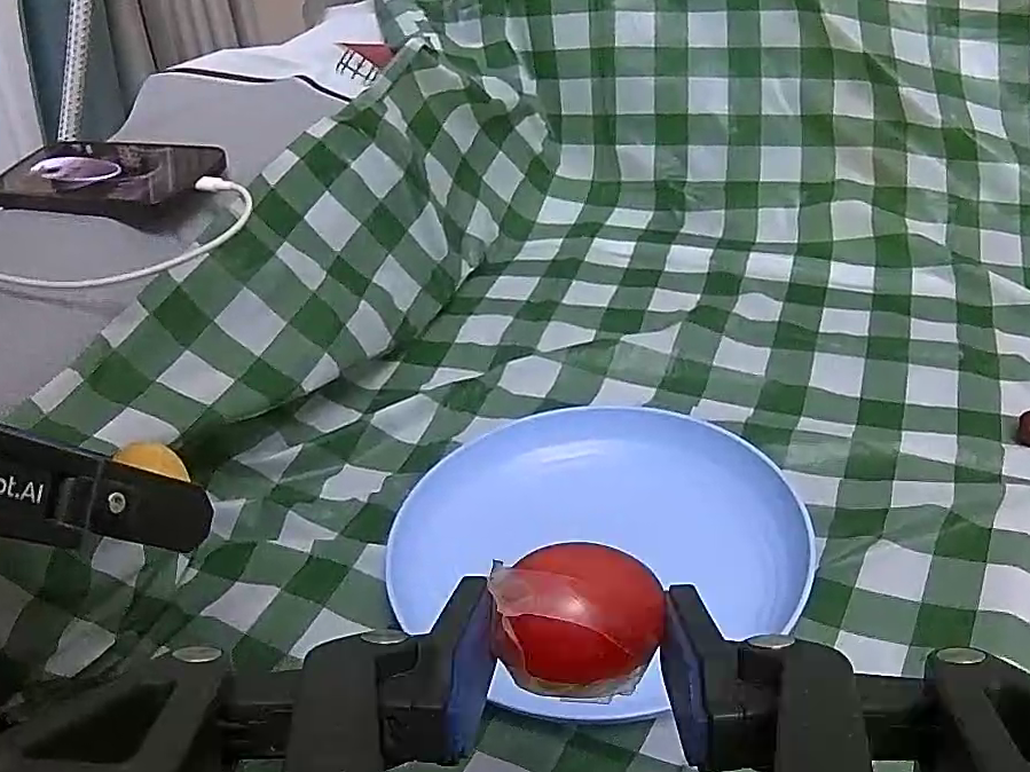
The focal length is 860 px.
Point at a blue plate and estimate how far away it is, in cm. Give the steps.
Location: (654, 483)
Opposite edges: (396, 518), (812, 524)
Size in pixels = sqrt((812 - 396)**2 + (524 - 518)**2) = 416 px
Actual size ~ 20.0 cm
Distance from the camera = focal length * actual size / size in pixels = 860 * 20.0 / 416 = 41.3 cm
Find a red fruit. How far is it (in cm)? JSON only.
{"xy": [578, 607], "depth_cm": 12.8}
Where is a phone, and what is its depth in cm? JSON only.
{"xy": [107, 179], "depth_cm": 44.0}
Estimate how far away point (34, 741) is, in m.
0.066
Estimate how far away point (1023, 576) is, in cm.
36.9
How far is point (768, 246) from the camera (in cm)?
64.0
